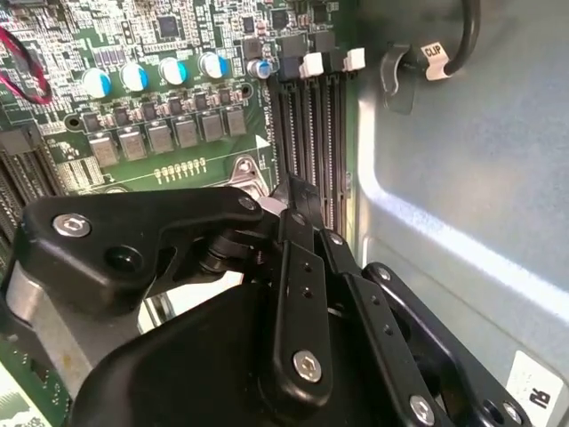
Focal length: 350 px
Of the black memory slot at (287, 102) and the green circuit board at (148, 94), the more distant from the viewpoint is the black memory slot.
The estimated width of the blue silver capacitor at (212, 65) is 11 millimeters.
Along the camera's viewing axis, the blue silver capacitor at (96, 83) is 116 millimeters out.
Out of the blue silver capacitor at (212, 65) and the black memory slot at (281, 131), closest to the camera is the blue silver capacitor.
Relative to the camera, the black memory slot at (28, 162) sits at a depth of 122 millimeters.
